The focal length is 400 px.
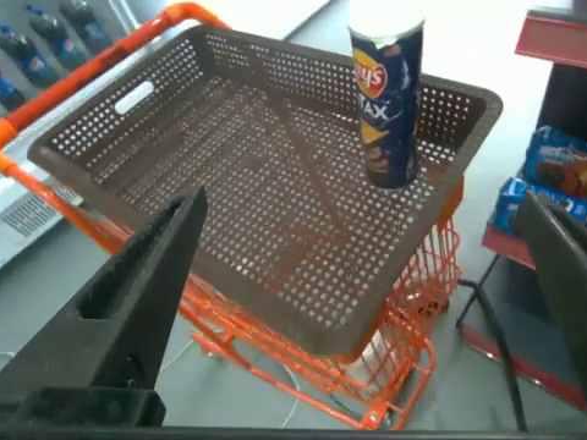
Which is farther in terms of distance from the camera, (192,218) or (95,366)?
(192,218)

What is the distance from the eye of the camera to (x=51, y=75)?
1.252 m

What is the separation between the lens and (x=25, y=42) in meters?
1.199

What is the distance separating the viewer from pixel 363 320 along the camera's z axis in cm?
34.5

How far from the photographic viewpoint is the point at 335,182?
0.526 metres

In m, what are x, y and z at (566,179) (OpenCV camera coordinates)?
(0.485, -0.073, 0.674)

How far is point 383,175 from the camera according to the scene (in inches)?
18.73

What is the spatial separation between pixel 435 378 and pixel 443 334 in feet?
0.380

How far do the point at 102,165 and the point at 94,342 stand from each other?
0.623 m

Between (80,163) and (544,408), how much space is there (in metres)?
1.113

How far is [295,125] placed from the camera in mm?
592

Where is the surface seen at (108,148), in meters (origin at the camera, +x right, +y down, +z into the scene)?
(-0.278, -0.108, 0.638)

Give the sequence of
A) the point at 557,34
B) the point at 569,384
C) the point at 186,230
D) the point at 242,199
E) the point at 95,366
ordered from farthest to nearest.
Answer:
the point at 569,384 → the point at 242,199 → the point at 557,34 → the point at 186,230 → the point at 95,366

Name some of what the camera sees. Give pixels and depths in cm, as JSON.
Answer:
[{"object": "can", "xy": [388, 104], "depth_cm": 38.8}]

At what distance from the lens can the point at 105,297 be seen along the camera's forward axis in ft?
0.295

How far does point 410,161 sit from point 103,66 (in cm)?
46.1

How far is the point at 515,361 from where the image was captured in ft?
3.178

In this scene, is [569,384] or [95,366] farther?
[569,384]
